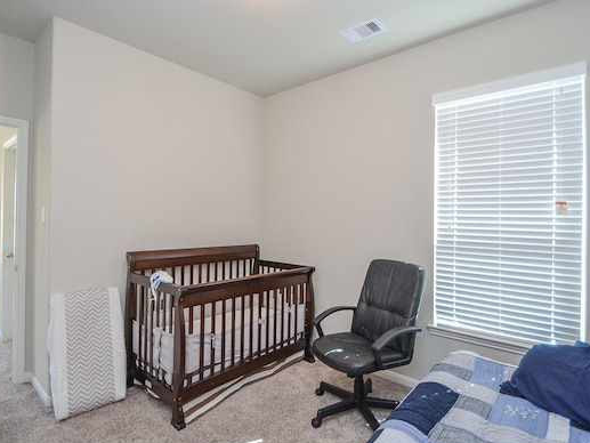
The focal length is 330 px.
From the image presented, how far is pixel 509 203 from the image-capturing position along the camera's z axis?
2316mm

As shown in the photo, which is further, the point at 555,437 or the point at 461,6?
the point at 461,6

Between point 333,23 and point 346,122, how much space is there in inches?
36.4

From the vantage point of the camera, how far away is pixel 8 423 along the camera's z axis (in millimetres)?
2069

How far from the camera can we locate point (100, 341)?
2391 mm

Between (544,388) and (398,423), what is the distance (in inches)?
28.7

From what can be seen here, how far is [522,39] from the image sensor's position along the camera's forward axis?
88.9 inches

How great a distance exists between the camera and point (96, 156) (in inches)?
97.7

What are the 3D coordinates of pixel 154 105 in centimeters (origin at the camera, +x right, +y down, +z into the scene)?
(-122, -101, 285)

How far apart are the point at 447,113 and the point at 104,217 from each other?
2.75 m

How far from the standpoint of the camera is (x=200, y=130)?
3.23m

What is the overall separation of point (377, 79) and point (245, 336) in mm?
2440

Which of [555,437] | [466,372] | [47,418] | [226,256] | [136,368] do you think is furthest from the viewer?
[226,256]

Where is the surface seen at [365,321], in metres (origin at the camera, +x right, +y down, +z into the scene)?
(0.53, 0.75, 2.55)

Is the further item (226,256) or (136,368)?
(226,256)

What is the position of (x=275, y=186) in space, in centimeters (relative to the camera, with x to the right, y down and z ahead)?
(-23, -39, 374)

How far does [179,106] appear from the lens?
3.04 metres

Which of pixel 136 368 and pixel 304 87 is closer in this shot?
pixel 136 368

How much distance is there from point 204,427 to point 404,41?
308cm

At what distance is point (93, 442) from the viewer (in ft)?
6.29

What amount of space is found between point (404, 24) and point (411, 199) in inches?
49.8

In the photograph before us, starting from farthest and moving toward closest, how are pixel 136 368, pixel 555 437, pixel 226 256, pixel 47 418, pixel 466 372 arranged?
pixel 226 256 > pixel 136 368 > pixel 47 418 > pixel 466 372 > pixel 555 437

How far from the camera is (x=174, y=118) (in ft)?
9.84
